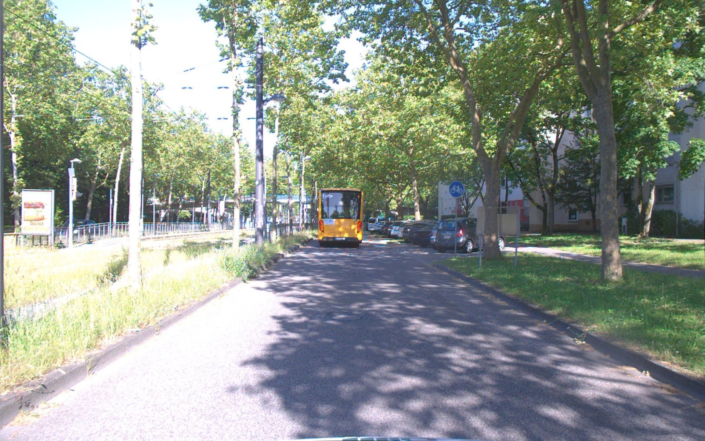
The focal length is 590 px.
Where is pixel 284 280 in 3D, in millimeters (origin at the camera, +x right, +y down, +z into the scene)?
(-1823, 1484, 14645)

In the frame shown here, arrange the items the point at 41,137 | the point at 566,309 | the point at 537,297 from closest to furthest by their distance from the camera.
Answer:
the point at 566,309
the point at 537,297
the point at 41,137

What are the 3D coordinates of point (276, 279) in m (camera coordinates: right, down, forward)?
(-2.02, 1.47, 14.56)

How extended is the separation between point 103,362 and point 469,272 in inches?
430

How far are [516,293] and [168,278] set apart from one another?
6.32 m

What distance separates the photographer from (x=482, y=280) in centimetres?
1358

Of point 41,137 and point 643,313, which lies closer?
point 643,313

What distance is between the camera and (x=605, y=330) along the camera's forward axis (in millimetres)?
7492

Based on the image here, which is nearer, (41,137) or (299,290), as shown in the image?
(299,290)

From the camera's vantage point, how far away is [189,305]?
9.35 meters

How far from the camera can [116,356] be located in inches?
250

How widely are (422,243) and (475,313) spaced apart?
988 inches

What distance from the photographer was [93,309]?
6.56 m

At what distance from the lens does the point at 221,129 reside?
6494 cm

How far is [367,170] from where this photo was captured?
175ft

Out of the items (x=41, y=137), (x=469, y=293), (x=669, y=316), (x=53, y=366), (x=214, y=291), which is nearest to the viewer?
(x=53, y=366)

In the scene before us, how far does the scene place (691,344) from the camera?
6.30 metres

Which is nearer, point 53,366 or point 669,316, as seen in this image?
point 53,366

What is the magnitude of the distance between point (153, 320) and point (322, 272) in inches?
365

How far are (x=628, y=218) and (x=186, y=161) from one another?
38.4m

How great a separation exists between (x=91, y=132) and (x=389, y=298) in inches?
1363

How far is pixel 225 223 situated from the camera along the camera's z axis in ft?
248

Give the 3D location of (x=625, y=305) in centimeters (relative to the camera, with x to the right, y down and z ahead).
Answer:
(369, 117, 819)
